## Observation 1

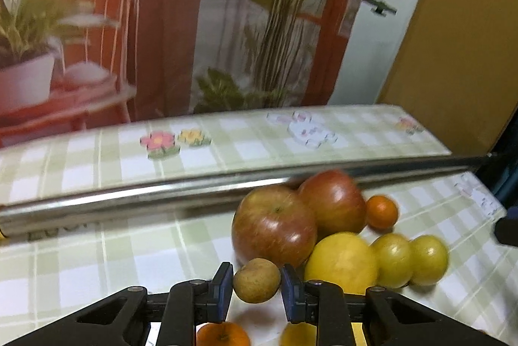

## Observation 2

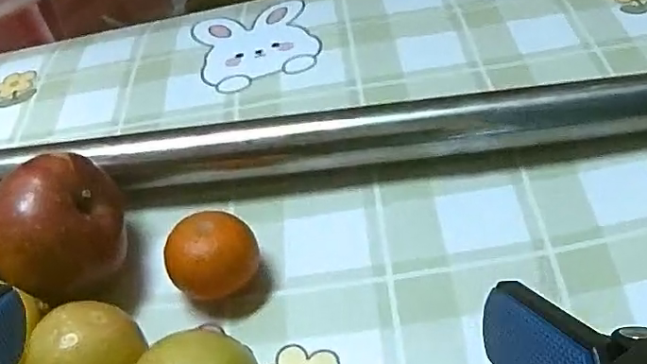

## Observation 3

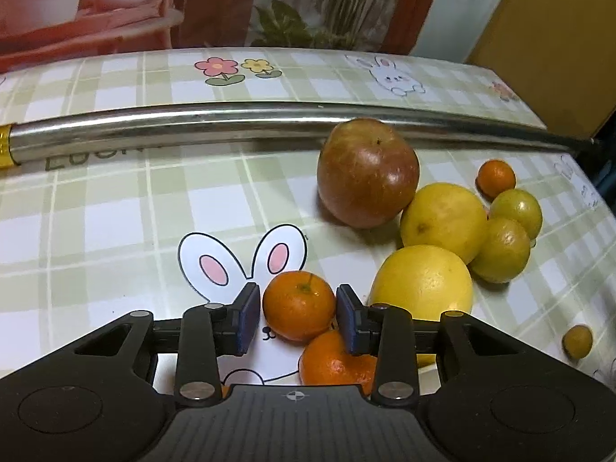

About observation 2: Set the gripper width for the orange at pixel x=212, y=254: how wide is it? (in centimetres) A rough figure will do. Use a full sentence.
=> The span of the orange at pixel x=212, y=254 from edge to edge is 4 centimeters.
